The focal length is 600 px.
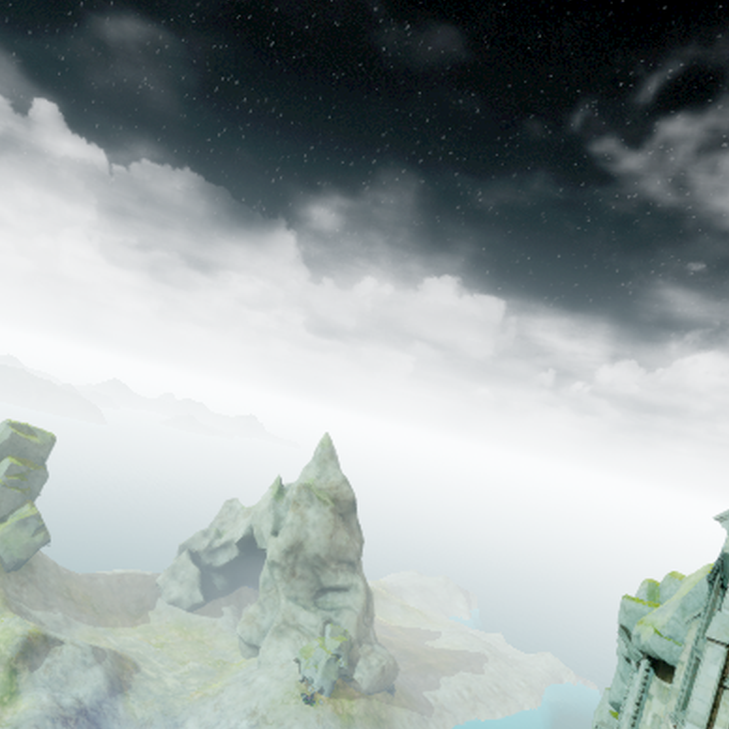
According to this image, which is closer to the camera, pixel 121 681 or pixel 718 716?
pixel 718 716

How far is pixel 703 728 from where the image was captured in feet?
76.3

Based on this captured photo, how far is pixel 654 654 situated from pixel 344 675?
4500 cm

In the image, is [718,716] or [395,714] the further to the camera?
[395,714]

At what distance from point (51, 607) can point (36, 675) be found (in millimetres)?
17288

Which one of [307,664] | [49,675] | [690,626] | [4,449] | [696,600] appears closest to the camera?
[690,626]

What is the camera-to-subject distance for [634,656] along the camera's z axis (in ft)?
113

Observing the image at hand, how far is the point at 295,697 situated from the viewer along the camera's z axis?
5961 cm

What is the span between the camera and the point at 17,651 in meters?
54.1

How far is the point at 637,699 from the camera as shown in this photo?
31397 mm

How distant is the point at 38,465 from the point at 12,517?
7630mm

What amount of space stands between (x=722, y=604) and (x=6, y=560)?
7303cm

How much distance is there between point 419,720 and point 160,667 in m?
32.6

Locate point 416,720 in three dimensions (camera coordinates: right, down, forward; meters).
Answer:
(6.36, 44.53, 69.05)

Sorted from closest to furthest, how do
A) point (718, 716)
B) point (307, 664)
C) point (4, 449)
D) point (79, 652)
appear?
point (718, 716)
point (79, 652)
point (307, 664)
point (4, 449)

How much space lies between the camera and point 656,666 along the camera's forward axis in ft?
103

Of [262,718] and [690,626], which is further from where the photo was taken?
[262,718]

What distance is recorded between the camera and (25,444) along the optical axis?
75097 mm

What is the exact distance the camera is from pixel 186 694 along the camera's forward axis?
61315 mm

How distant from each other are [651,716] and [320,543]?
4800cm

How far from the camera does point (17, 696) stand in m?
50.6

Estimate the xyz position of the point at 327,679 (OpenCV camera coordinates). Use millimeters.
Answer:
(-4123, 35073, 61870)

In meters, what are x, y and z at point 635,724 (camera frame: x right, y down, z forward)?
(15.06, 20.13, 31.16)
